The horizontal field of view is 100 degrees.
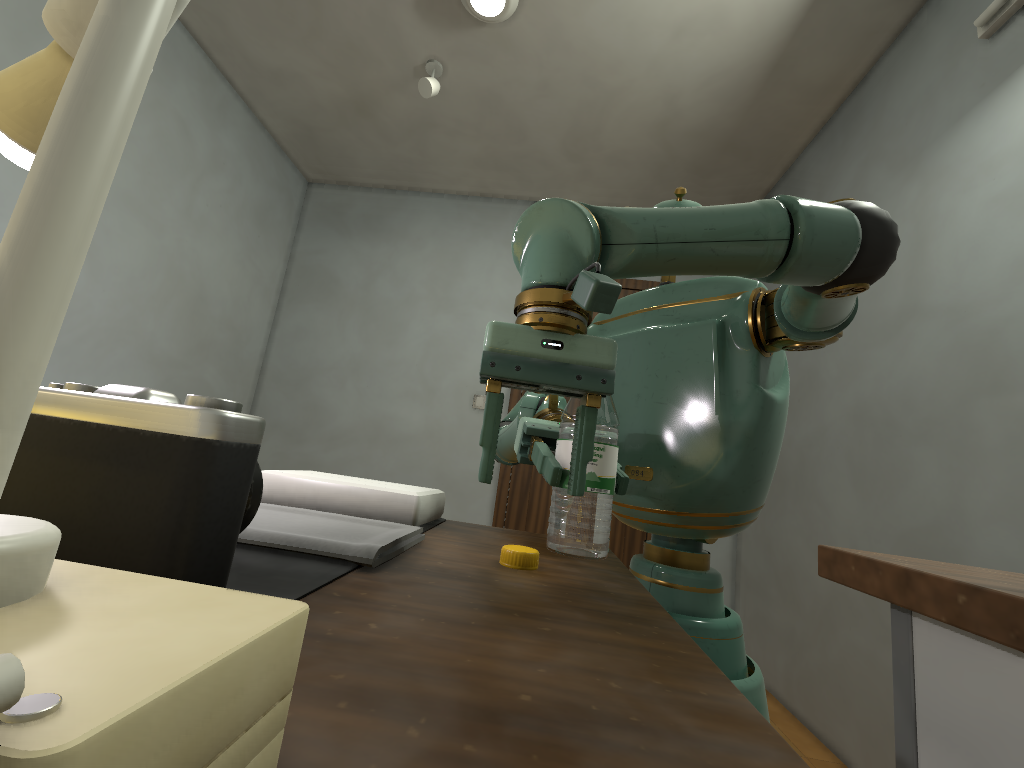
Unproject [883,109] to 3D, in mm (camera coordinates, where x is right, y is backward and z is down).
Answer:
(1424, -1639, -1052)

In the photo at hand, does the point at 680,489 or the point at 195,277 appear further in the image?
the point at 195,277

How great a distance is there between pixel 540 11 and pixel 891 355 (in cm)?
183.1

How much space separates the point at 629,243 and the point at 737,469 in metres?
0.514

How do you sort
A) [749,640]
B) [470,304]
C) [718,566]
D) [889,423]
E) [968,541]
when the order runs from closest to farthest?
[968,541]
[889,423]
[749,640]
[718,566]
[470,304]

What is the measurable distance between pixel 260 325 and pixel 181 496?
2966 mm

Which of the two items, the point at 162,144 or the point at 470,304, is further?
the point at 470,304

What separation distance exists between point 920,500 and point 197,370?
3090mm

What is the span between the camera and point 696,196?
8.627 ft

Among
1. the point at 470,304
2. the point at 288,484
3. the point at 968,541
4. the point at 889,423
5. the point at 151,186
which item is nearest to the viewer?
the point at 288,484

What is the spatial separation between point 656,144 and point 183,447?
2.628m

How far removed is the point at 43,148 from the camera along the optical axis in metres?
0.087

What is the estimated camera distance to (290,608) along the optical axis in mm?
93

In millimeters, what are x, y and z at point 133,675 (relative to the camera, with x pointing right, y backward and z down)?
(-54, -61, 42)

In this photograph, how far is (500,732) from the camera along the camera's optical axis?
0.126 meters

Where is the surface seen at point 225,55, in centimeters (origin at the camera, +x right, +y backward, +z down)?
(-140.1, -209.2, -160.7)

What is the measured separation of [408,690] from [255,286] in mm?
3011

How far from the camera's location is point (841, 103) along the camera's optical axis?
6.248 feet

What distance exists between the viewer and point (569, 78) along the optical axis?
6.443 ft

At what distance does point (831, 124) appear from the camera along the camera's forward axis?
1967 millimetres

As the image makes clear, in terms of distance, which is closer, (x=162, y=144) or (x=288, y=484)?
(x=288, y=484)

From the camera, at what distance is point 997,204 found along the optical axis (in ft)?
3.798

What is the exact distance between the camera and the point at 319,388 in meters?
2.716
